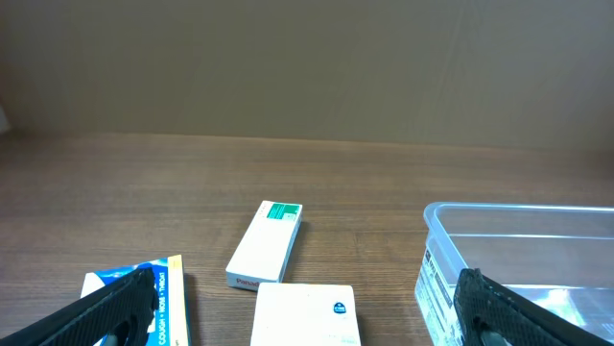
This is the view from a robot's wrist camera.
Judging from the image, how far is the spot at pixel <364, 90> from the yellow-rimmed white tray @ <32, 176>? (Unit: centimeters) Not in the image.
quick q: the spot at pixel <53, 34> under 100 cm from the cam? Yes.
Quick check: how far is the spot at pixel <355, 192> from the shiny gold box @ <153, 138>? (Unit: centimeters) No shiny gold box visible.
